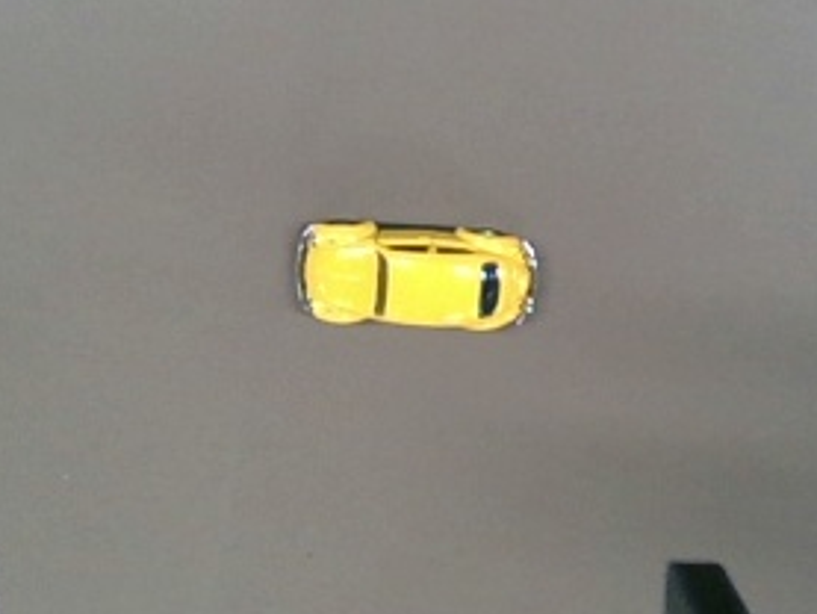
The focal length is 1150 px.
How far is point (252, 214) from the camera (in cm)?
55.3
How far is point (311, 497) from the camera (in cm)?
57.4
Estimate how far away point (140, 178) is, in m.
0.551
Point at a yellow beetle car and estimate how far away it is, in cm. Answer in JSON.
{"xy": [417, 276], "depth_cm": 52.0}
